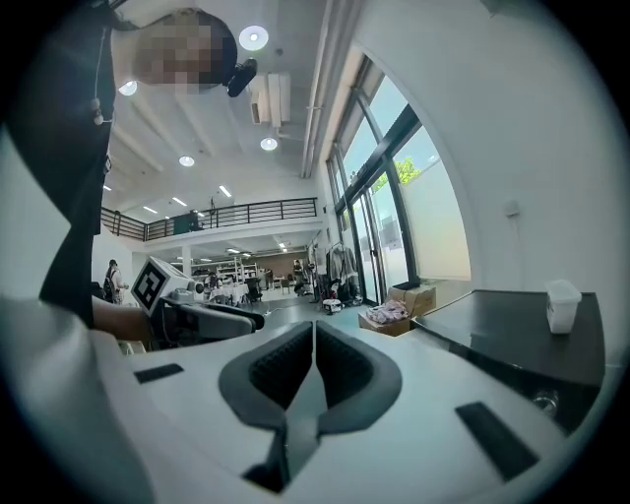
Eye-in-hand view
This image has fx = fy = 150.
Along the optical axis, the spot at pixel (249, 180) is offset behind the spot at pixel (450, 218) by 4.02 m.
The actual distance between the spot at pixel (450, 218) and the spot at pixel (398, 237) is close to 0.87 m.
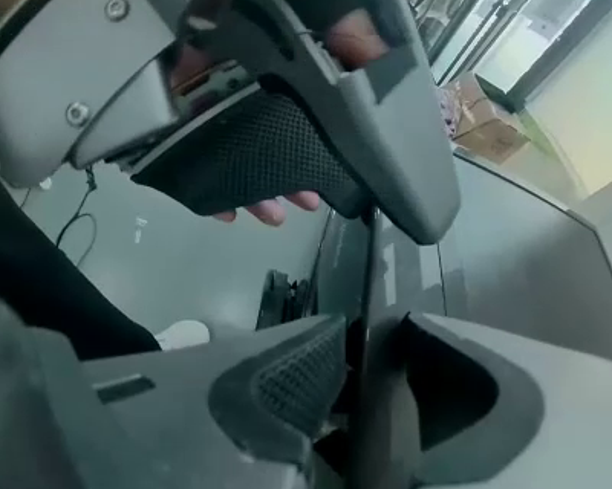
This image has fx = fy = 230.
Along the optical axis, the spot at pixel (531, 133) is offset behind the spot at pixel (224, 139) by 0.70 m.
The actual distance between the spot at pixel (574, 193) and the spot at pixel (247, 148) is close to 1.34 m.
